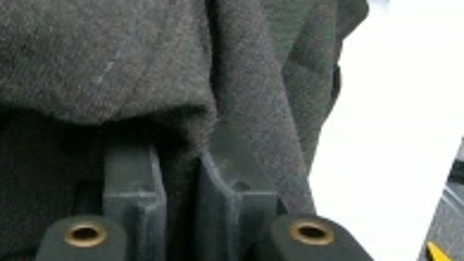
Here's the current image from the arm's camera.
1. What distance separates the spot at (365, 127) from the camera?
roughly 253 mm
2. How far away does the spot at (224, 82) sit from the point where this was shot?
roughly 113 mm
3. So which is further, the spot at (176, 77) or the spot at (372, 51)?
the spot at (372, 51)
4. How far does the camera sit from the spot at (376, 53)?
roughly 279 mm
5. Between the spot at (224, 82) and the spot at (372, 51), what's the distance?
roughly 181 mm
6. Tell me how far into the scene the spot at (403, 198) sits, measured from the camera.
roughly 248 mm
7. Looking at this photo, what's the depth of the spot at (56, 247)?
roughly 66 mm
